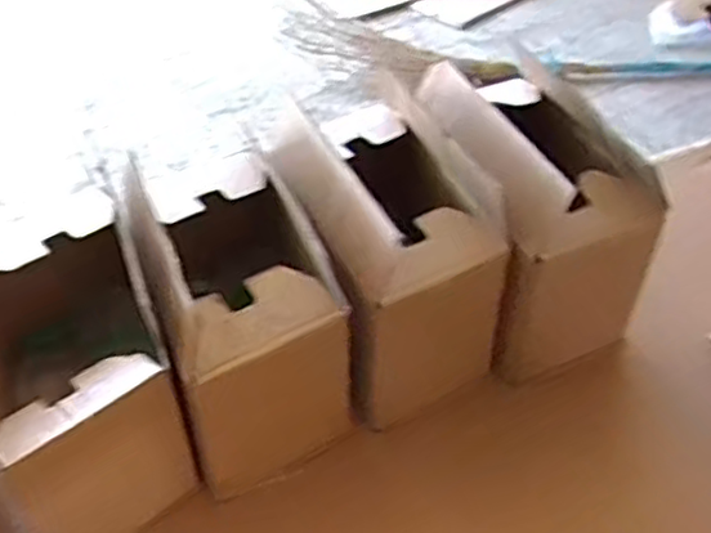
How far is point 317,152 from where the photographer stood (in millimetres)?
659

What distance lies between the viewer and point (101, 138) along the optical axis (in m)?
2.387

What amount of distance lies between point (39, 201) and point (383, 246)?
1.859 m

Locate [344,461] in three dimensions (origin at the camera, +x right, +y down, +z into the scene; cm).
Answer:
(-1.0, 17.0, 70.9)

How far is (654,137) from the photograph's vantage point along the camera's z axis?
238.9cm

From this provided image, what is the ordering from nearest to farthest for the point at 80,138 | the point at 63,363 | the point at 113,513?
1. the point at 113,513
2. the point at 63,363
3. the point at 80,138

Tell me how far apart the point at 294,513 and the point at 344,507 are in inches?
1.85

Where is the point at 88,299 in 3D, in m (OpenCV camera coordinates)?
(-0.254, 0.031, 0.769)

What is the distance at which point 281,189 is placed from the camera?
669mm

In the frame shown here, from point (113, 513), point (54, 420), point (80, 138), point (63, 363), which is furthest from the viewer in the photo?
point (80, 138)

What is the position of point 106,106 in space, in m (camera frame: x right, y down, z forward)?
(-0.738, -0.474, 2.412)

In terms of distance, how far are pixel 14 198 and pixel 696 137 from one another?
1941 mm

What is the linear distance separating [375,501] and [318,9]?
7.794 feet

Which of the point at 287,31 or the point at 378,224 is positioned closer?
the point at 378,224

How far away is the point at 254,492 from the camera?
68.6 cm

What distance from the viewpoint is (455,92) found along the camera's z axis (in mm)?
715

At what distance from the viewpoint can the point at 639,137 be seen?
2.496 meters

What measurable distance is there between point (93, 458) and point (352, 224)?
0.276 meters

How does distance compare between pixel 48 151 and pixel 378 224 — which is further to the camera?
pixel 48 151

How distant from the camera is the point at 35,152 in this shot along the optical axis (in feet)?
7.988

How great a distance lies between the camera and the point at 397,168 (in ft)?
2.725

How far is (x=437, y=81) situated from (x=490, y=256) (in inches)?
6.63

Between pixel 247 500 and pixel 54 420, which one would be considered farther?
pixel 247 500
